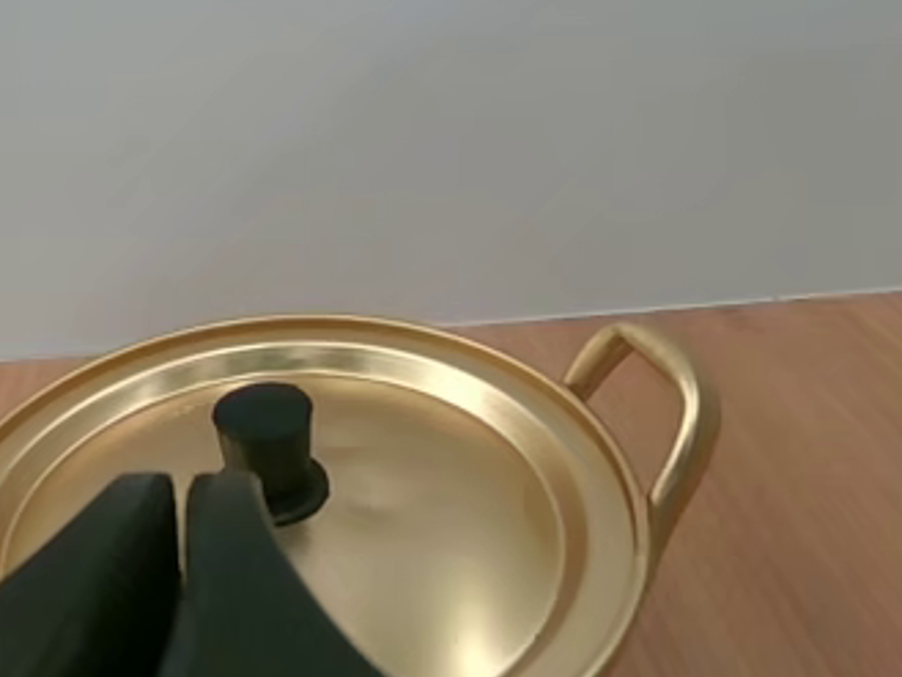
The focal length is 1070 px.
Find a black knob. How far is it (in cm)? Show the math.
Location: (264, 442)
Endpoints: (256, 386), (286, 525)
Size in pixels = sqrt((286 - 256)^2 + (525 - 386)^2) = 142 px
True size ≈ 3.3 cm
Distance from the camera = focal length * true size / size in pixels = 1070 * 3.3 / 142 = 24.9 cm
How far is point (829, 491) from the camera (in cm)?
34.5
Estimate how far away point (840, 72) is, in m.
0.410
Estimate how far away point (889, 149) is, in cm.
42.7
